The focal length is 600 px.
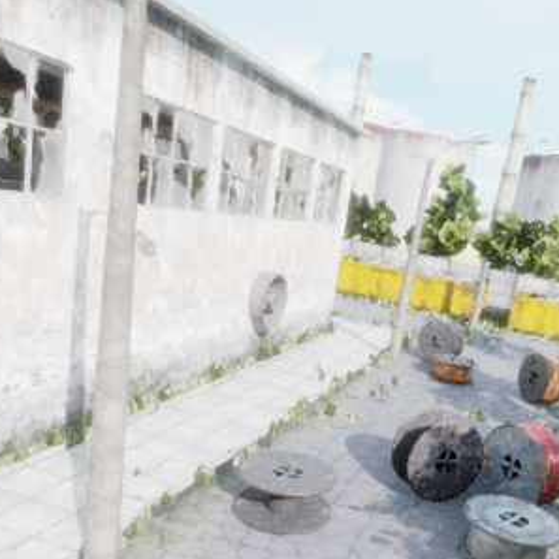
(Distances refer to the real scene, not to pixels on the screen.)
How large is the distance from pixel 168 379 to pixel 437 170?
67.5 metres

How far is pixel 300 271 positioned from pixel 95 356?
12788 mm

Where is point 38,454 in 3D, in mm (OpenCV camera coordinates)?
(-5025, 3830, 13585)

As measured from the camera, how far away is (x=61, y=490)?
40.7ft

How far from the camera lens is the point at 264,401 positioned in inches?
756

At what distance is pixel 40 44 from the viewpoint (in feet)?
43.5

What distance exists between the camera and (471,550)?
36.2ft

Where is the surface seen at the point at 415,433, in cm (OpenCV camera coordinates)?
(327, 372, 1386)

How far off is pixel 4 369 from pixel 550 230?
149ft

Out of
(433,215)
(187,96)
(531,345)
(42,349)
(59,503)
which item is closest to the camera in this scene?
(59,503)

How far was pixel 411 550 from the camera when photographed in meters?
11.1

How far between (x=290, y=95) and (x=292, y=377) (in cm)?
1014

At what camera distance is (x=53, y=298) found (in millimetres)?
14366

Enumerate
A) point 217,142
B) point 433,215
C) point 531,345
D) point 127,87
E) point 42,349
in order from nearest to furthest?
point 127,87, point 42,349, point 217,142, point 531,345, point 433,215

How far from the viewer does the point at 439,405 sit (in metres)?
21.2

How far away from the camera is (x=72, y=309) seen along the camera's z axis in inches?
587

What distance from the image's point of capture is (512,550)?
10.3 m

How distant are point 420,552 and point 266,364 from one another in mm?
13170

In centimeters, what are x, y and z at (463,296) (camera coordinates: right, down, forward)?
(1349, 123, 4266)

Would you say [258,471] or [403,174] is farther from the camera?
[403,174]

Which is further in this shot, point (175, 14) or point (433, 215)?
point (433, 215)

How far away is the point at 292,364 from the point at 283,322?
8.87 feet

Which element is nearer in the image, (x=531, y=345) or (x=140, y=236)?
(x=140, y=236)
